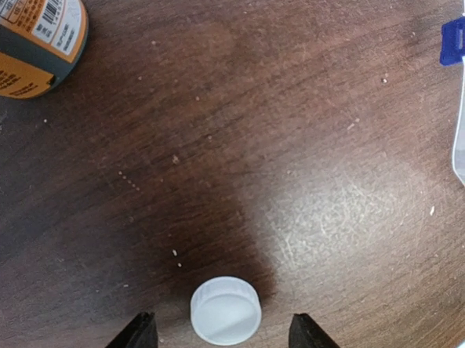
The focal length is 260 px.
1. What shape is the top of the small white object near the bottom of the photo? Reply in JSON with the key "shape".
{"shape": "round"}
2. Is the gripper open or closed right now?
The gripper is open.
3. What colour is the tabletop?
The tabletop is brown.
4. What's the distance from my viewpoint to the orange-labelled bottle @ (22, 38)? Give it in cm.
5.3 cm
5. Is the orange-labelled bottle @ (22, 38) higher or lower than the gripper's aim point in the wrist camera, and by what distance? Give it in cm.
Up: 10.5 cm
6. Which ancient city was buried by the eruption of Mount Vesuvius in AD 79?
Pompeii
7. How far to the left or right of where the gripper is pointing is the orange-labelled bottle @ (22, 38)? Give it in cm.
Left: 5.9 cm
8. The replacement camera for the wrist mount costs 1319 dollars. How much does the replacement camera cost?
The replacement camera costs 1319 dollars.
